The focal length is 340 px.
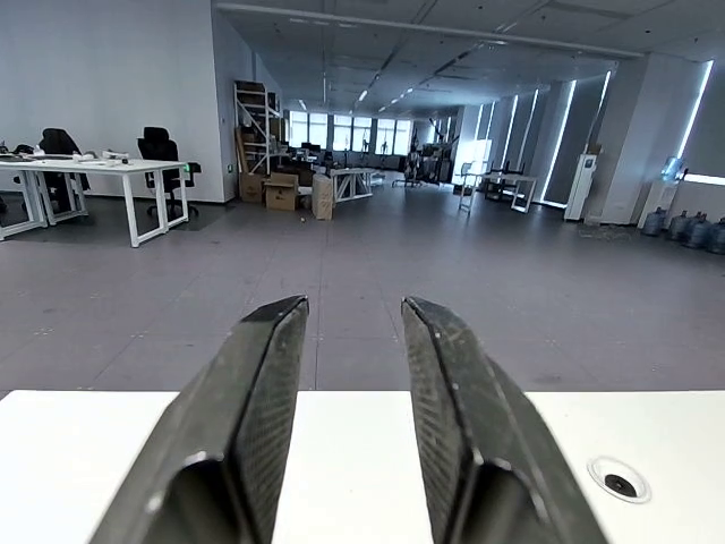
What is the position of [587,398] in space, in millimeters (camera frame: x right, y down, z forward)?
(313, 151, 479)

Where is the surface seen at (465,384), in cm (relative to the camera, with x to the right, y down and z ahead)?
(1.8, 1.7, 6.1)

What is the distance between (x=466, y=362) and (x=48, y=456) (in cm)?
45.6

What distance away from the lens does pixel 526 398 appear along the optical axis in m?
0.061

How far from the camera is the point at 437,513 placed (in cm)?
6.5

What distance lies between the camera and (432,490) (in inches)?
2.67

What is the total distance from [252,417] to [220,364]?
0.013 metres

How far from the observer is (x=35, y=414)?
0.384 meters

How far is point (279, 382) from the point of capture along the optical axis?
71mm

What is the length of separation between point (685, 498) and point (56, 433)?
2.162 feet

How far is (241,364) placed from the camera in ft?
0.212

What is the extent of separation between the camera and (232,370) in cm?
6.3

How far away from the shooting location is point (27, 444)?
346 millimetres

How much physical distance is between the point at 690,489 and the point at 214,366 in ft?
1.670

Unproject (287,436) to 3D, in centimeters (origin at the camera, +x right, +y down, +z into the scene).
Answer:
(-1.7, 3.2, 7.5)

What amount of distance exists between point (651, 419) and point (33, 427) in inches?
29.13

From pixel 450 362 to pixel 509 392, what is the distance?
1.1 cm

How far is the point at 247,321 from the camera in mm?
76
